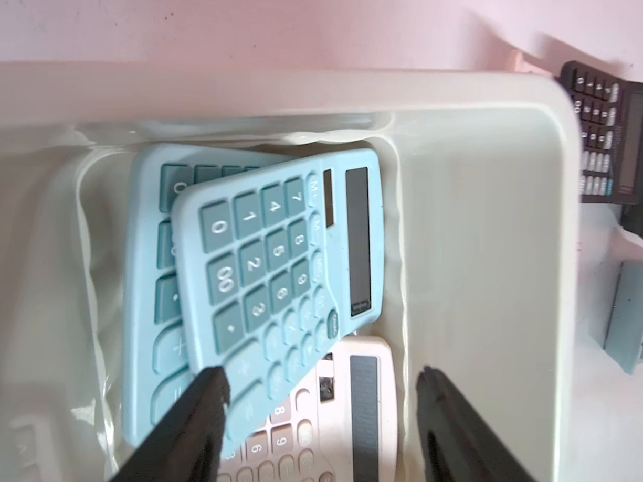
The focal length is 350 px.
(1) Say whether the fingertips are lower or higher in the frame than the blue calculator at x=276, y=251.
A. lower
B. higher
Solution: A. lower
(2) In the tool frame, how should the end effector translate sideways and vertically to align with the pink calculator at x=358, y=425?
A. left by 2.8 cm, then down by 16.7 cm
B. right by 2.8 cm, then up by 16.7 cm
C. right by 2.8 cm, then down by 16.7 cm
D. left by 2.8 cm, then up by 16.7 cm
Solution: C. right by 2.8 cm, then down by 16.7 cm
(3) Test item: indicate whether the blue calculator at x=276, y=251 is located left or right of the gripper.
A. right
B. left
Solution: B. left
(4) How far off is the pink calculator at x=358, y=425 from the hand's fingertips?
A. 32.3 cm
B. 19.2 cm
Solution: B. 19.2 cm
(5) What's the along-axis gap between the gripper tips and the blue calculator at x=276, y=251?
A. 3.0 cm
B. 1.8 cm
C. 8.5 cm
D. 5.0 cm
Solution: C. 8.5 cm
